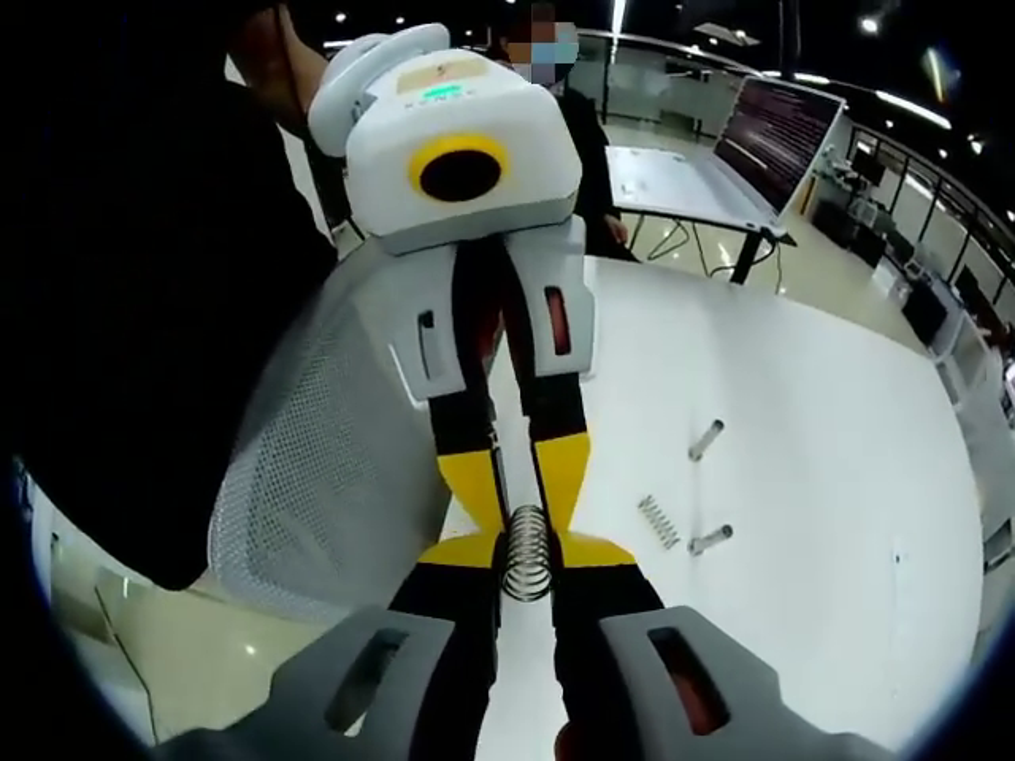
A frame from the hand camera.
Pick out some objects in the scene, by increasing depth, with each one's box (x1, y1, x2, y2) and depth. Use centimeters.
- silver metal bolt: [688, 525, 733, 556], 23.5 cm
- gray mesh chair: [208, 244, 449, 623], 24.3 cm
- silver metal bolt: [688, 420, 725, 461], 28.8 cm
- white desk: [607, 146, 763, 282], 42.2 cm

